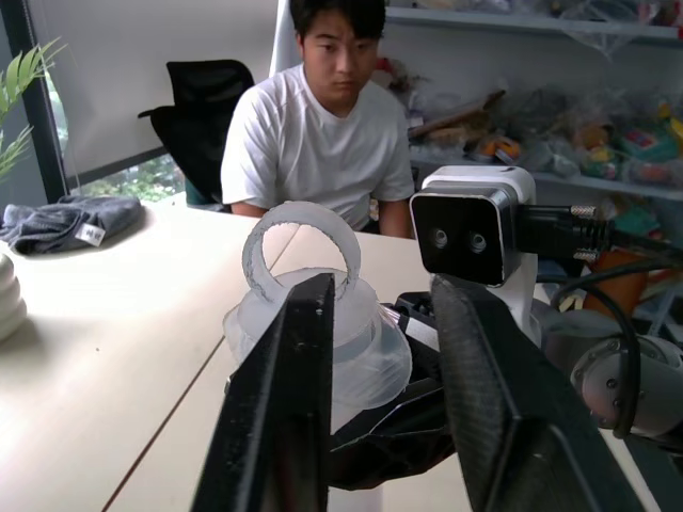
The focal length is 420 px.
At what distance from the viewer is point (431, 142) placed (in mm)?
1498

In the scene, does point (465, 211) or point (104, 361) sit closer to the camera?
point (465, 211)

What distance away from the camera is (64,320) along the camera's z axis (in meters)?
0.442

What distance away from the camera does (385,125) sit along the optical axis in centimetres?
103.5

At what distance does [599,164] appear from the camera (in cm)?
137.8

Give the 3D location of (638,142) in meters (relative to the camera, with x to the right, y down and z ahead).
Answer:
(0.971, -0.378, 1.354)

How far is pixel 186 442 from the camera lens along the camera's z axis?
1.070 feet

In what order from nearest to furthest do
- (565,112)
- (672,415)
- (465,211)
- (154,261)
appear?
(465,211), (672,415), (154,261), (565,112)

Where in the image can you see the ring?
[301, 250]

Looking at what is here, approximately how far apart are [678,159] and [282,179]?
125.7 centimetres

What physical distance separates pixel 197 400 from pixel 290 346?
1.100ft

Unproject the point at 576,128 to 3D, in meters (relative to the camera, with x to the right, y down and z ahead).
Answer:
(0.819, -0.451, 1.447)

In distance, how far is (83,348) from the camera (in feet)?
1.344

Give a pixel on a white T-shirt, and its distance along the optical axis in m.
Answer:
[321, 139], 0.972 m

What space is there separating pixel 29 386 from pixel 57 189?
0.786 meters

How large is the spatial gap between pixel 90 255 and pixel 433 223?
541 millimetres

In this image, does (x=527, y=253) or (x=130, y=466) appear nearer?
(x=527, y=253)

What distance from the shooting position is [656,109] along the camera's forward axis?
1.417 m

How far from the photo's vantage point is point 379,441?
111mm
